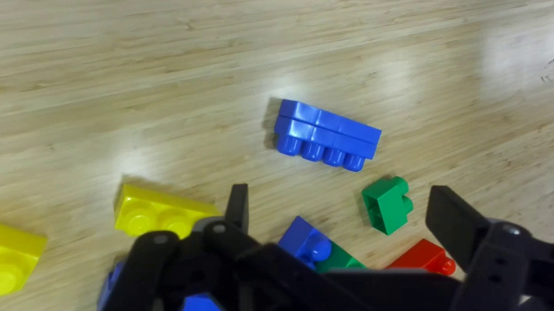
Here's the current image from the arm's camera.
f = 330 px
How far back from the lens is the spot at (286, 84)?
approx. 369 millimetres

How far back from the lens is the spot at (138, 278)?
approx. 89 millimetres

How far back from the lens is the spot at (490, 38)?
approx. 508 millimetres

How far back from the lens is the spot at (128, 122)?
approx. 311 millimetres

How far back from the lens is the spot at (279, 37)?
approx. 351 millimetres

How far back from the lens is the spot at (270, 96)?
approx. 364 millimetres

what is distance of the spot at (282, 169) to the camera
approx. 394 millimetres

